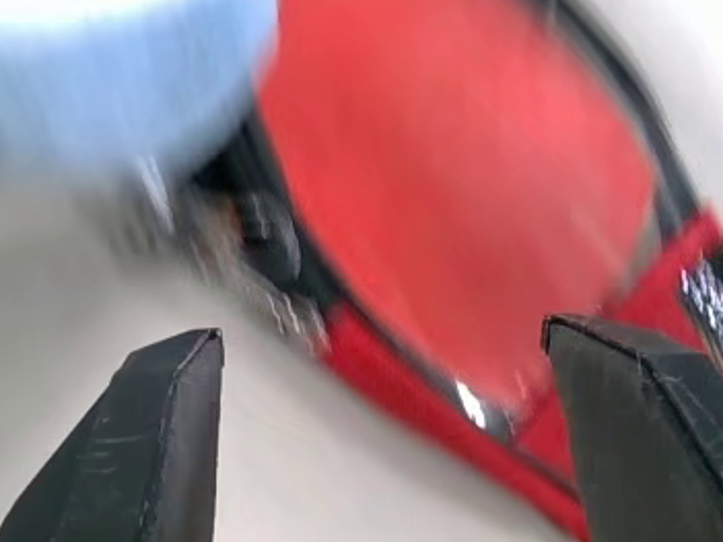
1. I need to know which is nearer the camera, the surface at (x=139, y=316) or the case at pixel (x=472, y=161).
the surface at (x=139, y=316)
2. In this image, is the surface at (x=81, y=279) over 30 cm away from the camera?
no
3. does the camera sit more than 10 cm from the surface at (x=207, y=308)
yes
4. Is the surface at (x=198, y=386) nearer the camera than the surface at (x=353, y=538), or is it the reverse?
the surface at (x=198, y=386)
5. Find the distance between the surface at (x=513, y=69) and the camera.
roughly 26.3 cm
6. Length of the straight line joining the case at pixel (x=472, y=161) and the surface at (x=198, y=386)?
roughly 16.3 cm
7. the surface at (x=468, y=89) further than 20 cm from cam
yes
